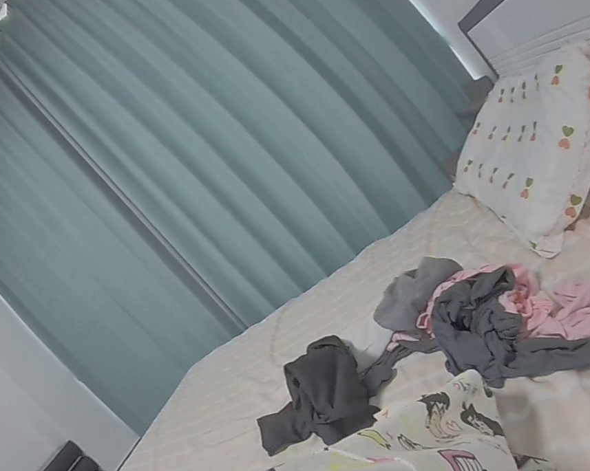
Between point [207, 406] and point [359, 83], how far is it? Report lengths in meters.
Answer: I get 1.50m.
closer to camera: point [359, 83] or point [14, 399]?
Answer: Point [359, 83].
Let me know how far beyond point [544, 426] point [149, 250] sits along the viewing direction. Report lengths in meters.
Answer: I'd say 1.65m.
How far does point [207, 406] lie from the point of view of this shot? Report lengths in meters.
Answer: 1.15m.
